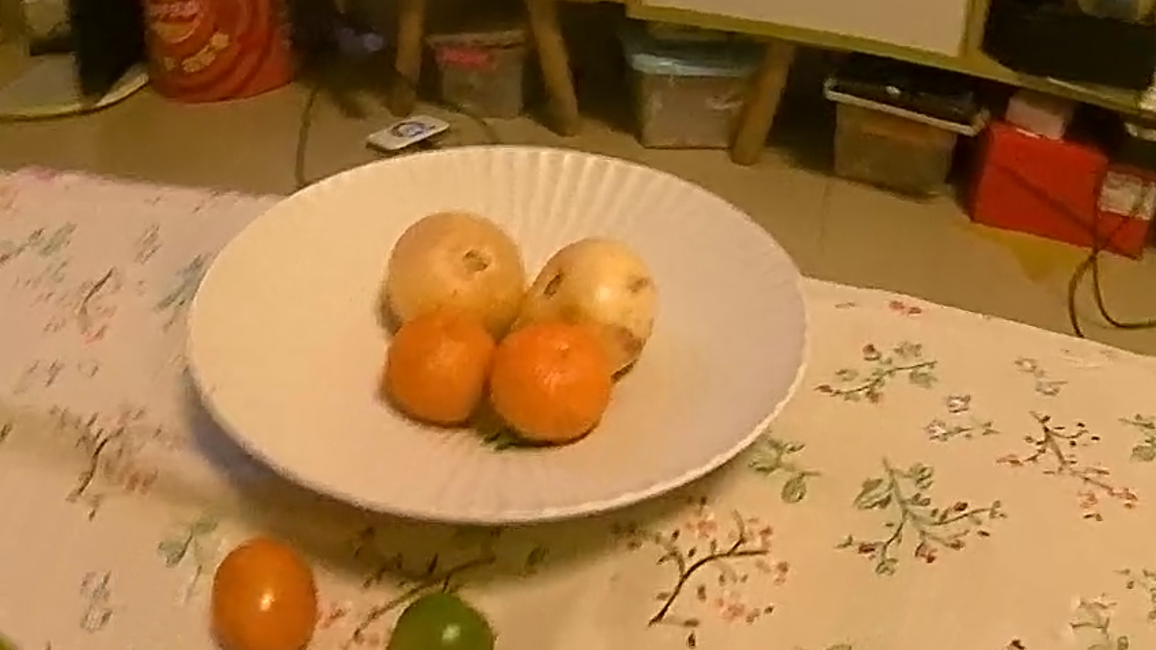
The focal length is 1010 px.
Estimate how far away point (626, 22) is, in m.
1.15
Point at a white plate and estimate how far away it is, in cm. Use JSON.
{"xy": [288, 338], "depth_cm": 34.9}
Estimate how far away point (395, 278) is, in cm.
35.3
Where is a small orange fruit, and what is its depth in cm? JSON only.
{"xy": [545, 381], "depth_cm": 30.7}
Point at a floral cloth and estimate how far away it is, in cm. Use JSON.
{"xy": [1133, 552], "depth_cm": 28.8}
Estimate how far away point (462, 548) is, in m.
0.30
